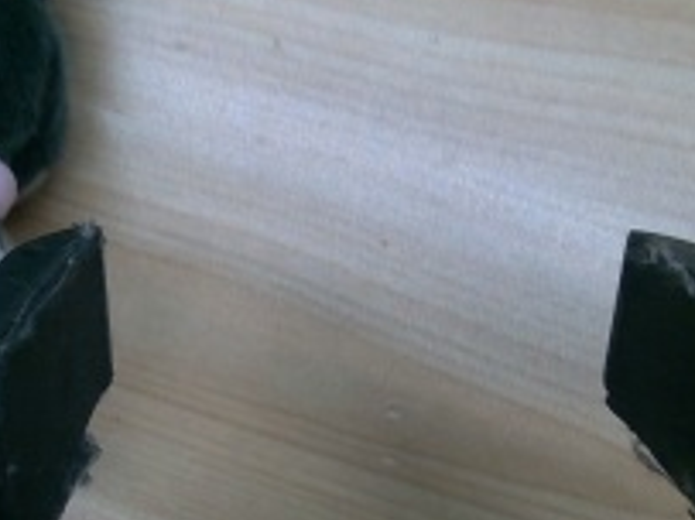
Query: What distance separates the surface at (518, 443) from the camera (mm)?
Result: Estimated at 139 millimetres.
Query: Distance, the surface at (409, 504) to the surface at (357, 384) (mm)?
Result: It's about 23 millimetres.
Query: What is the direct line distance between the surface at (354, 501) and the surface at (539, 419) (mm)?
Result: About 37 millimetres, straight-line.
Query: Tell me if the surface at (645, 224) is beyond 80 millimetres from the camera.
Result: yes
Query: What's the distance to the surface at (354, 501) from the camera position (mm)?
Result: Looks like 134 millimetres.
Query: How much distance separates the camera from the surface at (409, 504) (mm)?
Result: I'd say 135 millimetres.
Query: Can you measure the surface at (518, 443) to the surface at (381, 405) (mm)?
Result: Somewhere around 26 millimetres.
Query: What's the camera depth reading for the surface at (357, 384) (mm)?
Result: The camera is 140 millimetres from the surface at (357, 384).
